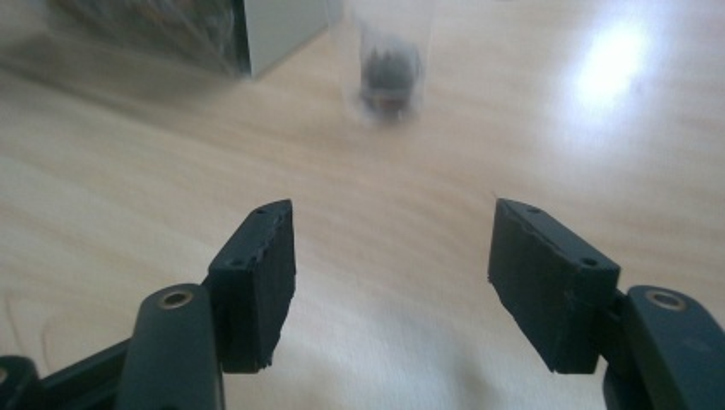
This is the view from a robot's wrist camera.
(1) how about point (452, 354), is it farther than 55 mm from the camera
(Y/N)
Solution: Y.
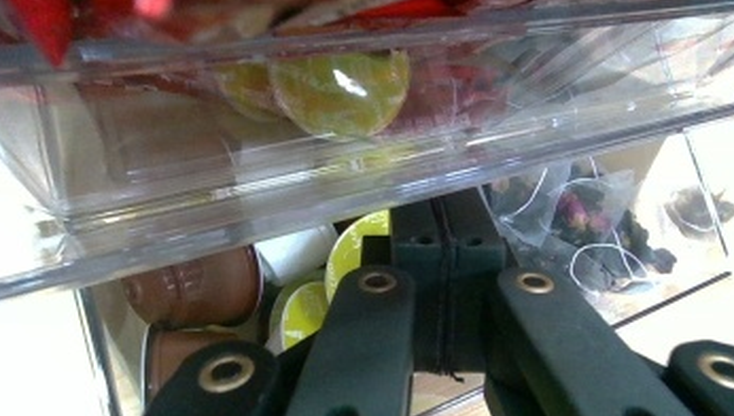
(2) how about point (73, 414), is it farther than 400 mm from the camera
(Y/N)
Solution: N.
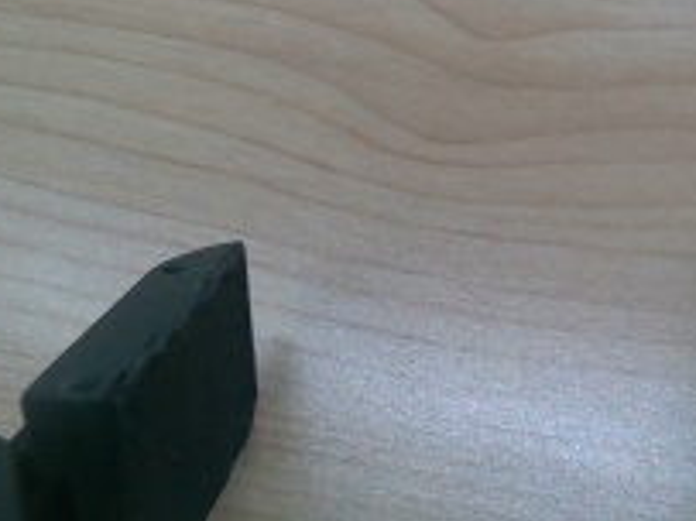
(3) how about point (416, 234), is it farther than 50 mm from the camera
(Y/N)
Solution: Y.
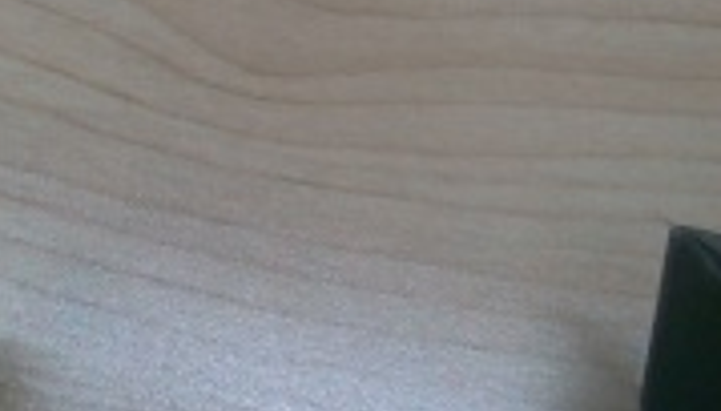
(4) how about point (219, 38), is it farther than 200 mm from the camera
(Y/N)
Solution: N.
